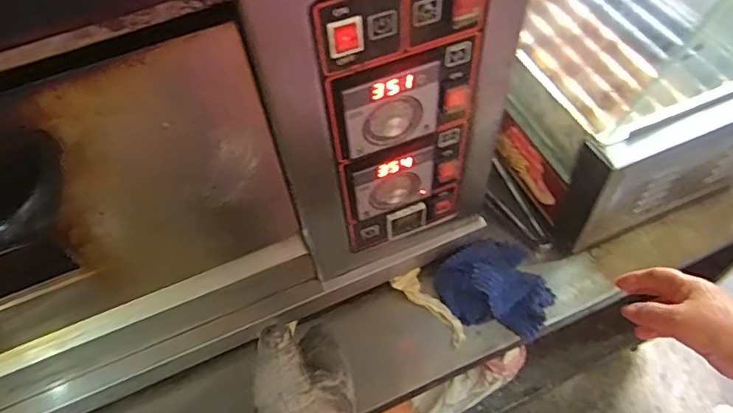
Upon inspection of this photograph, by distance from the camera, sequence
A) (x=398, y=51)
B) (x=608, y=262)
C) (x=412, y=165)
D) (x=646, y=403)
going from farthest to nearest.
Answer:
(x=646, y=403), (x=608, y=262), (x=412, y=165), (x=398, y=51)

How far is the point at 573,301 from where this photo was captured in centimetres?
73.0

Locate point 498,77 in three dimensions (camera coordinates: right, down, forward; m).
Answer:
(0.129, -0.126, 0.514)

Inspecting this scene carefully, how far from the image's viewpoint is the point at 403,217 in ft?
2.112

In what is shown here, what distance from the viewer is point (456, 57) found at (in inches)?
18.36

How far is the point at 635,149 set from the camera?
0.610 m

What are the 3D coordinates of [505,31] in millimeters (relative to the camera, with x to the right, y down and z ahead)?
(124, -156, 467)

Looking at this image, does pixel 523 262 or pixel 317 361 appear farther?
pixel 523 262

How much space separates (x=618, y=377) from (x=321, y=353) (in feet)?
3.445

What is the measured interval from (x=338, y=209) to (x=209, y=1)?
28.4 cm

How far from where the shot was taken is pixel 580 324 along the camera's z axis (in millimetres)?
1263

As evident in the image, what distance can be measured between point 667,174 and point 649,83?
12.4cm

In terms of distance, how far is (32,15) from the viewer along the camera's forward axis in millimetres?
315

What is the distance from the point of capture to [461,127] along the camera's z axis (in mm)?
553

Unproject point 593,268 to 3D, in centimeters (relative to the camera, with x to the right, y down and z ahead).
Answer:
(33.0, 9.0, 75.9)

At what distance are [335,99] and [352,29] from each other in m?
0.067

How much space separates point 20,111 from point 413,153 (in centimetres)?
34.0

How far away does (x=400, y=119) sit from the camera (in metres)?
0.489

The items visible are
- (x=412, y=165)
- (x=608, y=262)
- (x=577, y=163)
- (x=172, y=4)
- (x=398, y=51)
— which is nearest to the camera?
(x=172, y=4)

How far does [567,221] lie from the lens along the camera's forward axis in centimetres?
73.9

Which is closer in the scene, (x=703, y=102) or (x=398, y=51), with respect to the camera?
(x=398, y=51)

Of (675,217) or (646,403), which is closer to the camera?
(675,217)

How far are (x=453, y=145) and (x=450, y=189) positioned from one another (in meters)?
0.077
